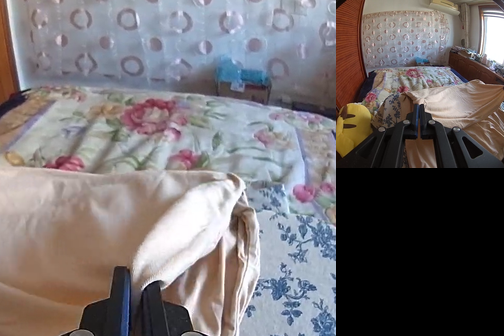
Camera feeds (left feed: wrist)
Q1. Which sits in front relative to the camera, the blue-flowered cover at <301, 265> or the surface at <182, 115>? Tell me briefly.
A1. It looks like the blue-flowered cover at <301, 265> is nearer.

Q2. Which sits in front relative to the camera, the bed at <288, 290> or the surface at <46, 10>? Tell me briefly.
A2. It looks like the bed at <288, 290> is nearer.

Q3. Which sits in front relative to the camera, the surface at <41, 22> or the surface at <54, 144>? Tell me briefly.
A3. It looks like the surface at <54, 144> is nearer.

